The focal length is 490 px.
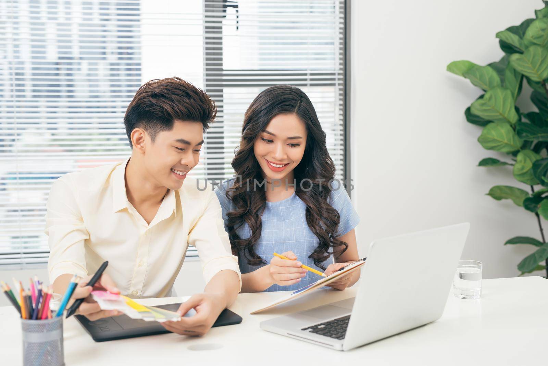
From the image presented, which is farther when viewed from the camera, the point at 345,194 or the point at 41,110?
the point at 41,110

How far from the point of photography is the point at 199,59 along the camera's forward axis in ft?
9.79

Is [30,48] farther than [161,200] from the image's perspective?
Yes

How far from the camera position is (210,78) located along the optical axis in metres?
2.97

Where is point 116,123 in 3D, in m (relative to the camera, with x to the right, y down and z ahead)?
(-0.93, -0.35, 2.91)

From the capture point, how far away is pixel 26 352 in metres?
0.90

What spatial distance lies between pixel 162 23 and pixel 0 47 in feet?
3.00

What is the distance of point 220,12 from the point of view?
117 inches

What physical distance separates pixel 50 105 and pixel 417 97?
2172mm

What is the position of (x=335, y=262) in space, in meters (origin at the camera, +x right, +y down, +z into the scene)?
(0.26, 0.34, 2.12)

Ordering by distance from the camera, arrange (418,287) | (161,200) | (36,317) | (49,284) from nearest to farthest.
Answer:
1. (36,317)
2. (418,287)
3. (161,200)
4. (49,284)

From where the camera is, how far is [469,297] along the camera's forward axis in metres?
1.44

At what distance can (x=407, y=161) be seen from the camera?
303 cm

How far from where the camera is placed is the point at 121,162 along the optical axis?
170 centimetres

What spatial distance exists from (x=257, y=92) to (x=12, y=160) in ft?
4.86

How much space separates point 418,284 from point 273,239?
32.6 inches

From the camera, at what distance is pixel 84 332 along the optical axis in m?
1.14

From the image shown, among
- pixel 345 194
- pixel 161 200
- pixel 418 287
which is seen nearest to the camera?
pixel 418 287

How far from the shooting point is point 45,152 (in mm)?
2846

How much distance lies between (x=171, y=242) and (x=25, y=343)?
755 millimetres

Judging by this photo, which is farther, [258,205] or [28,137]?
[28,137]

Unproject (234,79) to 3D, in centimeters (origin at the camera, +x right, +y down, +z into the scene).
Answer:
(-24, -63, 301)

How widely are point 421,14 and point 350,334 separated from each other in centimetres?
246
